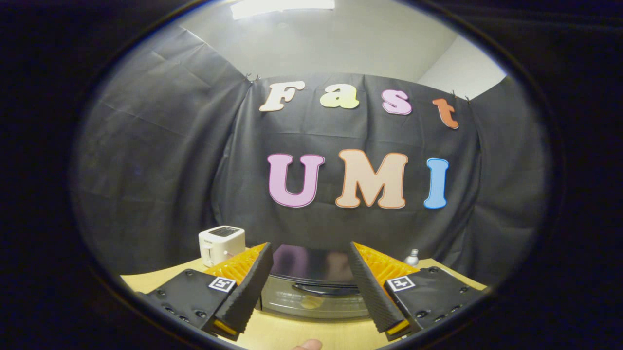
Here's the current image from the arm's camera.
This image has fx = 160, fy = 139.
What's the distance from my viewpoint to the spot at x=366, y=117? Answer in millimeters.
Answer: 742 mm
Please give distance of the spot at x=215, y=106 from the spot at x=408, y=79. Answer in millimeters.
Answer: 1805 mm
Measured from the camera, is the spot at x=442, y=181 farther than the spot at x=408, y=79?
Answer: no
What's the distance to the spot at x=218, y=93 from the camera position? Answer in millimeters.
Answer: 745 mm
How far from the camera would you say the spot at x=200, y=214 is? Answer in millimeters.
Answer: 736 mm
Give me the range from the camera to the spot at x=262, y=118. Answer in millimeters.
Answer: 812 mm
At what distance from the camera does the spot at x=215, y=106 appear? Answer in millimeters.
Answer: 762 mm
